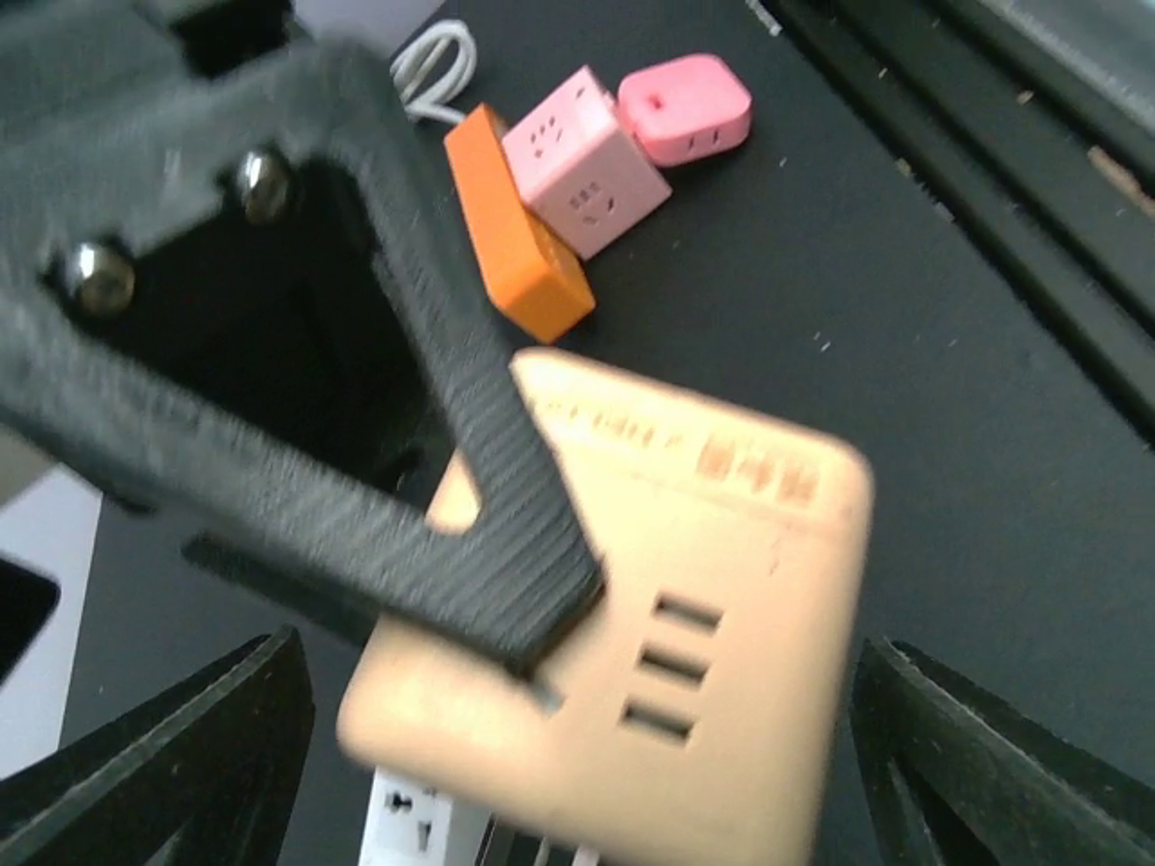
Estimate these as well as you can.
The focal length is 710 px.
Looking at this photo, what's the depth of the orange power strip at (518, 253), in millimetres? about 337 mm
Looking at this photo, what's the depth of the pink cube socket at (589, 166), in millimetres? about 346 mm
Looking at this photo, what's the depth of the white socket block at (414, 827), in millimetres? about 284 mm
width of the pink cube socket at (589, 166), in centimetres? about 6.0 cm
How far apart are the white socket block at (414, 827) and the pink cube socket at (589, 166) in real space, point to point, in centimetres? about 30.4 cm
